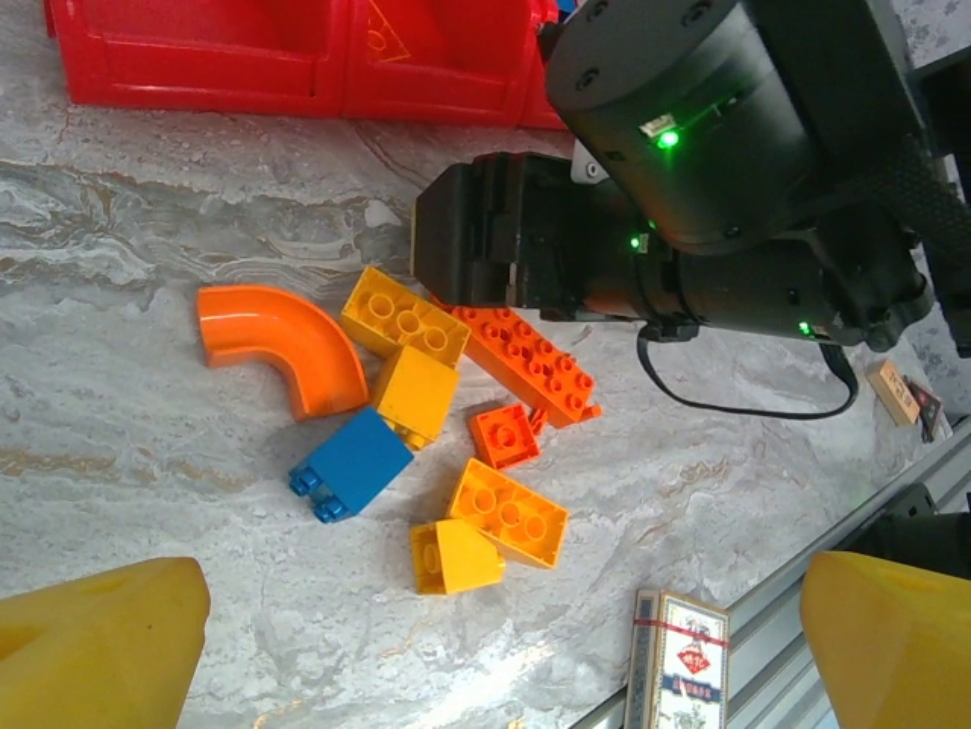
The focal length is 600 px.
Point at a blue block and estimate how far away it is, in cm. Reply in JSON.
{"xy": [342, 477], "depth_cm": 25.0}
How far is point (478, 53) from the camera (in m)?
0.384
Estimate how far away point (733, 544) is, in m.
0.403
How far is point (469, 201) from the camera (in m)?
0.250
